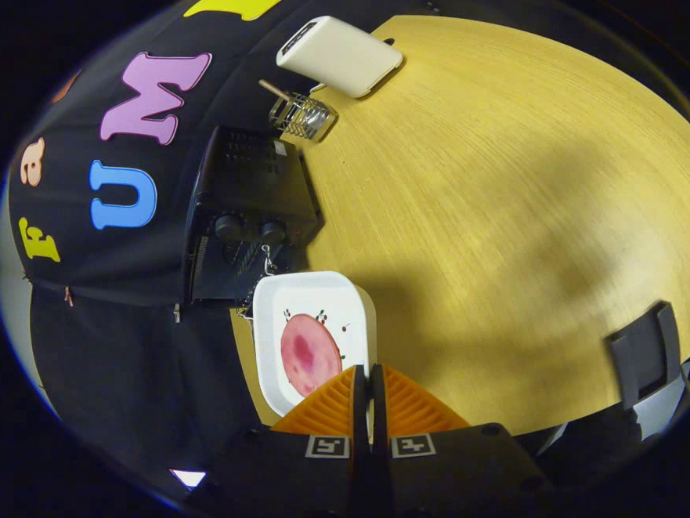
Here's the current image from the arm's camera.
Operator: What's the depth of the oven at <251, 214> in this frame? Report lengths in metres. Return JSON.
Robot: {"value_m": 0.310}
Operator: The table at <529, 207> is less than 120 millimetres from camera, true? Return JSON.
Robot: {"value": false}
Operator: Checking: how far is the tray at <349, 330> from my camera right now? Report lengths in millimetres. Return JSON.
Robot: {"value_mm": 173}
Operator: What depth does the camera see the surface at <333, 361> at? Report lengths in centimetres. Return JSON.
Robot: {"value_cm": 17.6}
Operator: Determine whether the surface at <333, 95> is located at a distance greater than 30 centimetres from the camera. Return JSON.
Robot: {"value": true}
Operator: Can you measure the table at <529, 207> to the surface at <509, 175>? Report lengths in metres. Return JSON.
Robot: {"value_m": 0.038}
